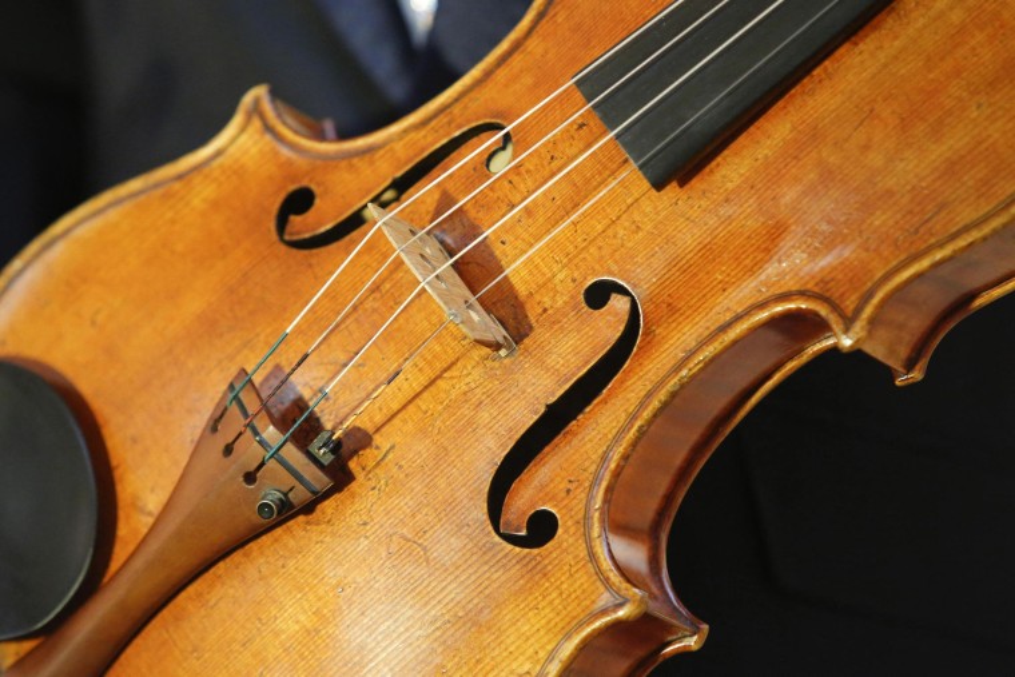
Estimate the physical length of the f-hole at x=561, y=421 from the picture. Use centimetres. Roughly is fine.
7
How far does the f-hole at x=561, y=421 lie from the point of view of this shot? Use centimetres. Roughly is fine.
36
